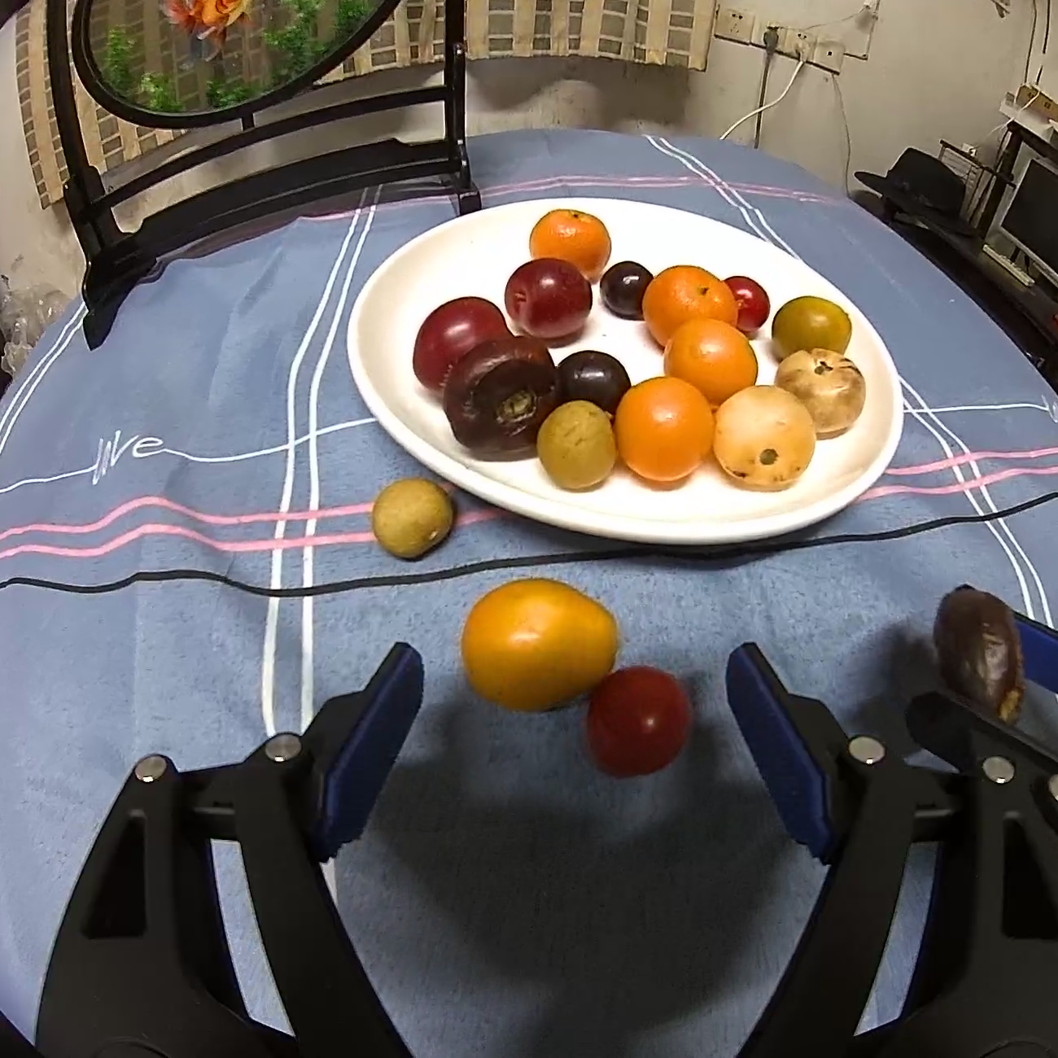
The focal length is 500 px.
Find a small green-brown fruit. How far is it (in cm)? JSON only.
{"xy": [413, 518], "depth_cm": 15.3}
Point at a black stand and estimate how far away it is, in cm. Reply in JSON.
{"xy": [264, 163], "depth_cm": 68.8}
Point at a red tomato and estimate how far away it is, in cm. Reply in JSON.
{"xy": [639, 721], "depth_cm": 11.8}
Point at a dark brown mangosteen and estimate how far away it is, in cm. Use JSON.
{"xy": [978, 653], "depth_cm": 8.9}
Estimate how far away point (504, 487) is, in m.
0.140
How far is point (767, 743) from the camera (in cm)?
8.8
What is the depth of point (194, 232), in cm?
28.4
